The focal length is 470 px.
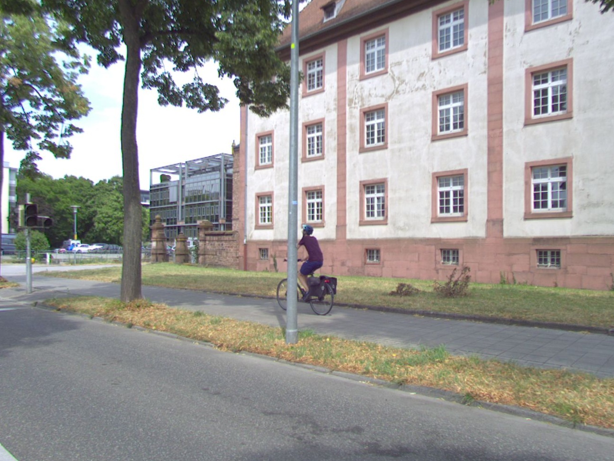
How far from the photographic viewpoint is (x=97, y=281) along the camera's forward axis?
19472 mm

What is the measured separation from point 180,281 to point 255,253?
31.2 feet

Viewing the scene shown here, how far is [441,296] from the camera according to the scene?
11462 mm

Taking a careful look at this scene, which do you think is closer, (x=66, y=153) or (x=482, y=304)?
(x=482, y=304)

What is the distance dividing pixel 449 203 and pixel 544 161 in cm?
696

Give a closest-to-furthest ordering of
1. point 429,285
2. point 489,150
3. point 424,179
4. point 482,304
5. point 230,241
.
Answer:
point 482,304 < point 429,285 < point 489,150 < point 424,179 < point 230,241

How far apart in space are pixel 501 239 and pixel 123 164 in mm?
13094

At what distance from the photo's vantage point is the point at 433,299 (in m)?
10.8

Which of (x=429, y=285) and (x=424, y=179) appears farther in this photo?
(x=424, y=179)

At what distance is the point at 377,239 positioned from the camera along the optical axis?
21.0 m

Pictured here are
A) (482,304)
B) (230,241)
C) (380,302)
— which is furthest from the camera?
(230,241)

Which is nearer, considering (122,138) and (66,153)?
(122,138)

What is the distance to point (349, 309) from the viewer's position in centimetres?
1021

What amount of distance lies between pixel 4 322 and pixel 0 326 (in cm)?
56

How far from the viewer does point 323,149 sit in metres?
23.4

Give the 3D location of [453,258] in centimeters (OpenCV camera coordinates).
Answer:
(593, 110, 1871)

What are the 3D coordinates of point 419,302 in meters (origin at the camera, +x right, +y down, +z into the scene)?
(2.50, 1.54, 10.26)

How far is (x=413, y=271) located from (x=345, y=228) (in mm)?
4147

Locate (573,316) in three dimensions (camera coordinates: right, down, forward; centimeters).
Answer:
(458, 143, 786)

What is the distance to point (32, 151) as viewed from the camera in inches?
827

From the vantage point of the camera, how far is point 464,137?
60.2 feet

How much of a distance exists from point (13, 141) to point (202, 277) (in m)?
10.2

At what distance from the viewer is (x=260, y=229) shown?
26.6 metres
